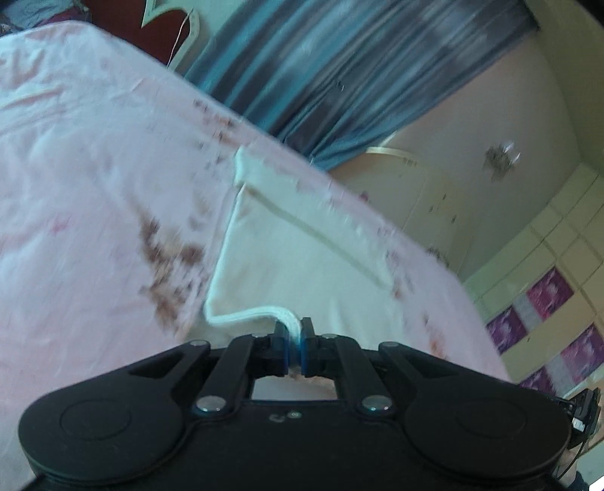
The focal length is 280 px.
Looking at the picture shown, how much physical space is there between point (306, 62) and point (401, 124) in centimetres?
76.3

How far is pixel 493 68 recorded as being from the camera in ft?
4.559

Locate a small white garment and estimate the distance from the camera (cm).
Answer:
(295, 257), 39.4 cm

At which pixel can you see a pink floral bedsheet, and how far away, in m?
[94,189], 0.223 m

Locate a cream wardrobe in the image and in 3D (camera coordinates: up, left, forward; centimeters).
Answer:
(434, 196), at (49.4, -115.9, 210.2)

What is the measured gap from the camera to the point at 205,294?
24.6 centimetres

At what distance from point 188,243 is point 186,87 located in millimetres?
523

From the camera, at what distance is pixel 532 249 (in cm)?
222.4

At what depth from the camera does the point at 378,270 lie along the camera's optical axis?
1.913 feet

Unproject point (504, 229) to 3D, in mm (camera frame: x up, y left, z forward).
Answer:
(288, -2243, 2394)

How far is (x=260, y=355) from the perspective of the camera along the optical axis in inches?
4.01

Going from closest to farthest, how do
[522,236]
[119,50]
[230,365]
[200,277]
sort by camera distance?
[230,365] < [200,277] < [119,50] < [522,236]

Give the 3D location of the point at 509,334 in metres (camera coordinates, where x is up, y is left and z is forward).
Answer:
(-0.784, -2.149, 2.136)

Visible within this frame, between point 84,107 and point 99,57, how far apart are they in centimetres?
22.8

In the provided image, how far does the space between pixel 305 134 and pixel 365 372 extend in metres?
1.865

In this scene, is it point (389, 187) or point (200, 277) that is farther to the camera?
point (389, 187)

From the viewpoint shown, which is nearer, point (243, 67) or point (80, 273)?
point (80, 273)

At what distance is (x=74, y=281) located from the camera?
15.9cm

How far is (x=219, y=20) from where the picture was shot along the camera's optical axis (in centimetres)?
122.2

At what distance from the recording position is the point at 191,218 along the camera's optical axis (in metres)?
0.301
